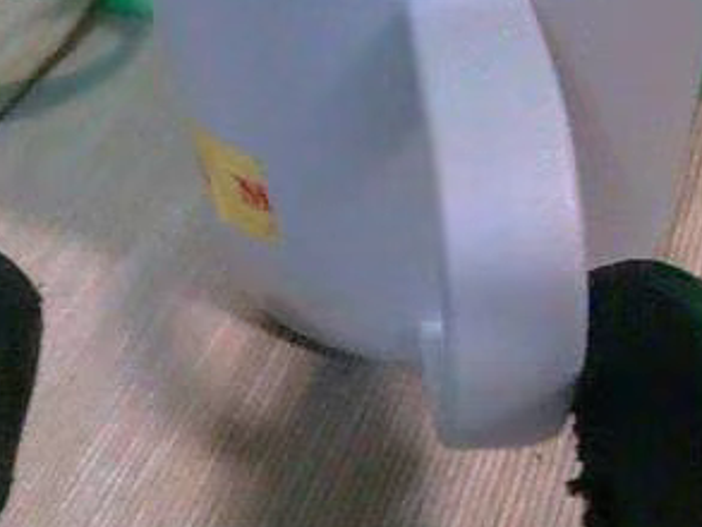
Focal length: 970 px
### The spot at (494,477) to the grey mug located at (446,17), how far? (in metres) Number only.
0.078

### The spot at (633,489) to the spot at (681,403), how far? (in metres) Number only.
0.011

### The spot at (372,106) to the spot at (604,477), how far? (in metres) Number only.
0.050

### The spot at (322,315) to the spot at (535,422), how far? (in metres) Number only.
0.070

